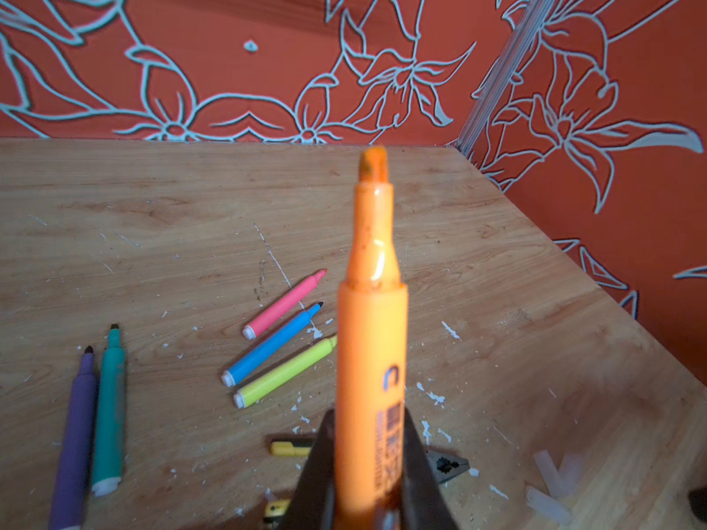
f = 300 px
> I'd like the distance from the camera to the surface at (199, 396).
roughly 26.3 cm
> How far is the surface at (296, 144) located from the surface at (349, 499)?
roughly 57.8 cm
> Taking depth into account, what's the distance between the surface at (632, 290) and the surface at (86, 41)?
roughly 96.3 cm
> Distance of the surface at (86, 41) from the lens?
roughly 37.6 cm
